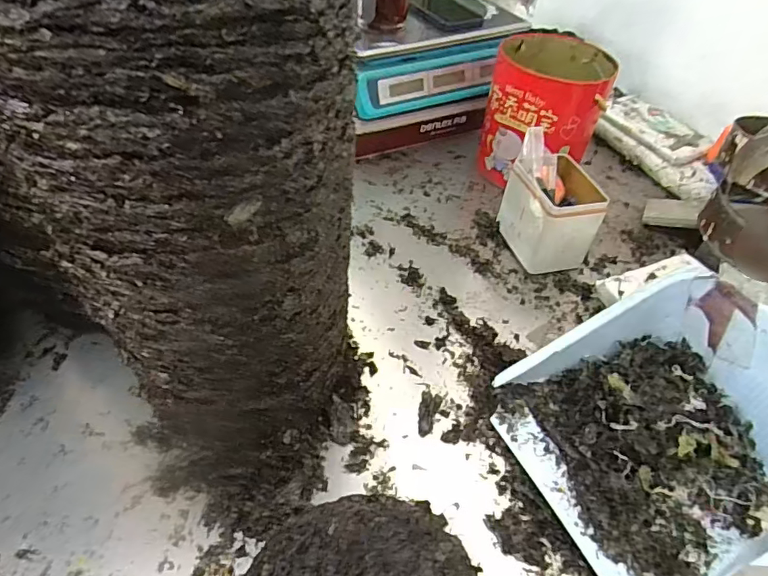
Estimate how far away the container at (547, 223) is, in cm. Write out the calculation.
Edges: (555, 155), (555, 272)
Physical span ~ 15.6 cm
Span in pixels = 272 - 155 = 117 px
Focal length ~ 500 px
Depth = focal length * physical span / span in pixels = 500 * 15.6 / 117 = 66.7 cm
